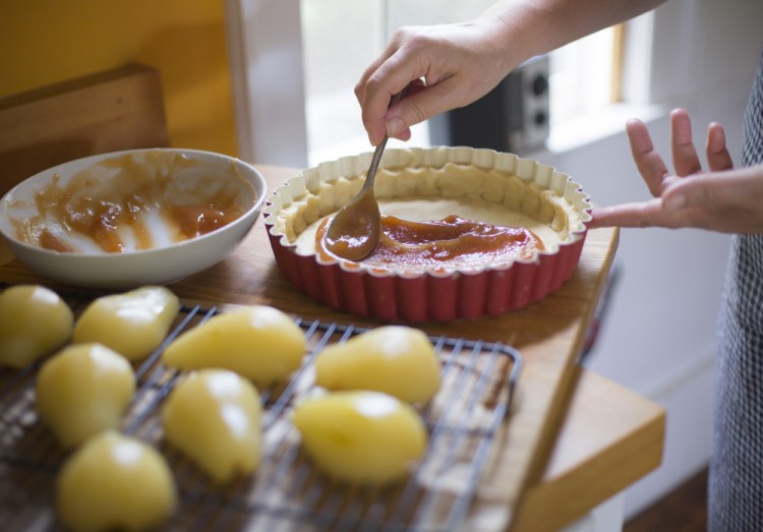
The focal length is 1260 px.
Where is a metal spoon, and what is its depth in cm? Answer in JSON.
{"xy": [358, 216], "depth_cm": 93.1}
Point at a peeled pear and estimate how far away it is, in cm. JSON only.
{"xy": [242, 345], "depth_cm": 76.2}
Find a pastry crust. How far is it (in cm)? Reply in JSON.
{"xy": [441, 194], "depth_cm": 100.5}
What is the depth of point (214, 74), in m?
1.12
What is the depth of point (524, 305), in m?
0.86
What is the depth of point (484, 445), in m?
0.71
